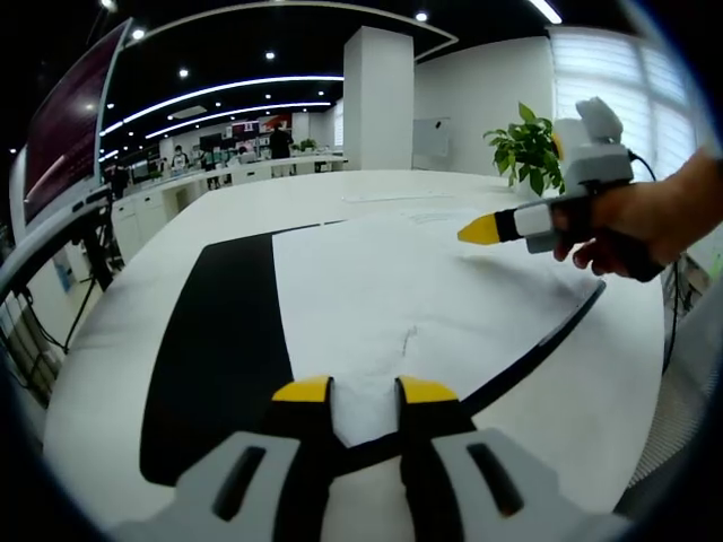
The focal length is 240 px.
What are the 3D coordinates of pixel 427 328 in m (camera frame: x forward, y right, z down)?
(0.154, 0.043, 0.039)

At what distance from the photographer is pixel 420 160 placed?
11.453ft

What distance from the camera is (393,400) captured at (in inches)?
4.29

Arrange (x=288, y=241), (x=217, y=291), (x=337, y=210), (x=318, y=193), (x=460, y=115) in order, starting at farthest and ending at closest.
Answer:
(x=460, y=115) → (x=318, y=193) → (x=337, y=210) → (x=288, y=241) → (x=217, y=291)

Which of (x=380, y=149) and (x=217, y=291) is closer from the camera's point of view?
(x=217, y=291)

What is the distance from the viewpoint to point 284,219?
38.2cm

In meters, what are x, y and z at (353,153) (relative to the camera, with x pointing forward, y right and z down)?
(2.709, -0.142, -1.467)

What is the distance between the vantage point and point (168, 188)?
161.3 cm

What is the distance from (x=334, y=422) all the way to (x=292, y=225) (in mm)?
308

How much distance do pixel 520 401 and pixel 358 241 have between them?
0.23 m

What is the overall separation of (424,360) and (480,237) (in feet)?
0.40

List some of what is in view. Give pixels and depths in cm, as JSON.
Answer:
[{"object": "potted plant", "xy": [525, 147], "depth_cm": 62.2}]

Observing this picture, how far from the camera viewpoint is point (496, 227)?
6.88 inches

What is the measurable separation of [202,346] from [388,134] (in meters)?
3.00

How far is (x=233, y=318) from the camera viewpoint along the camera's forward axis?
0.543 ft

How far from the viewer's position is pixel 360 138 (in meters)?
2.47

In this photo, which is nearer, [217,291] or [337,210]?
[217,291]

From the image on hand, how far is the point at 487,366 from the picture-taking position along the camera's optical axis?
0.396ft
